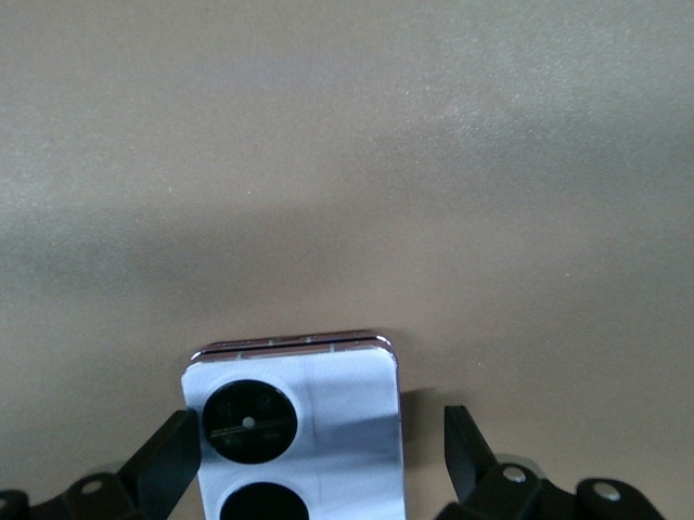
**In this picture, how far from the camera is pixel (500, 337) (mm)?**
153

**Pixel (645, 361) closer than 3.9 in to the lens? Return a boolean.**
false

